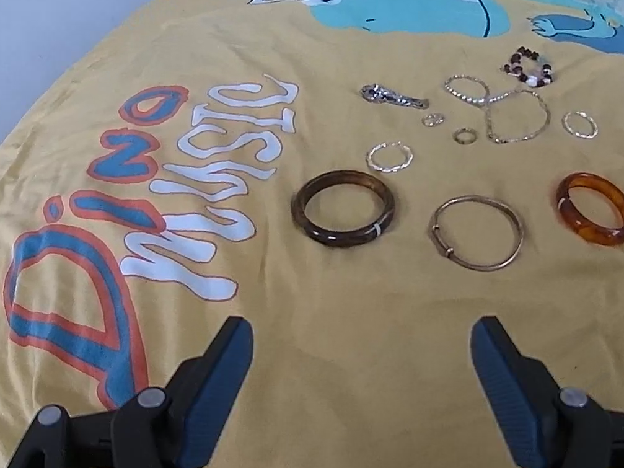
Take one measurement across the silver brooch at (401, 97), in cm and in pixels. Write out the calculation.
Real size: about 7.4 cm
Edge pixels: (360, 91), (428, 101)
Size in the image = sqrt((428 - 360)^2 + (101 - 91)^2) = 69 px
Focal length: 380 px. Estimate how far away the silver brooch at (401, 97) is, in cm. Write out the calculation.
Distance = focal length * real size / size in the image = 380 * 7.4 / 69 = 40.8 cm
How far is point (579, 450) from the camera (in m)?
0.06
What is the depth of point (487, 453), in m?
0.17
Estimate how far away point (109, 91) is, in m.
0.47
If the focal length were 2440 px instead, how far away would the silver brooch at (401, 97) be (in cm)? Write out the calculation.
Distance = focal length * real size / size in the image = 2440 * 7.4 / 69 = 261.7 cm
